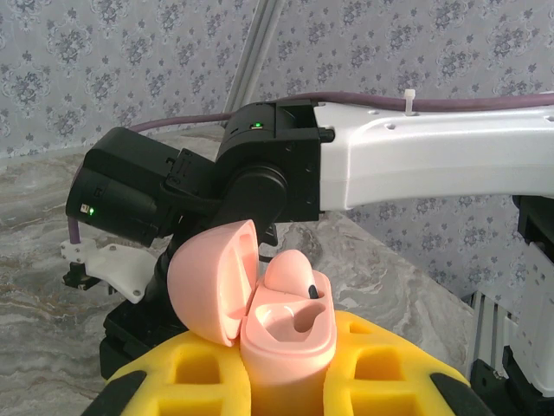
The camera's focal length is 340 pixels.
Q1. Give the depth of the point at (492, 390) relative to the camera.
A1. ~47.6 cm.

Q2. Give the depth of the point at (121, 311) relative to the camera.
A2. ~25.8 cm.

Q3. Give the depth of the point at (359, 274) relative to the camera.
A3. ~61.8 cm.

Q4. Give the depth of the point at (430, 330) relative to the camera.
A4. ~57.3 cm.

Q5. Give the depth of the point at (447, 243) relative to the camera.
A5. ~73.7 cm.

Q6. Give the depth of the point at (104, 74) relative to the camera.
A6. ~57.4 cm.

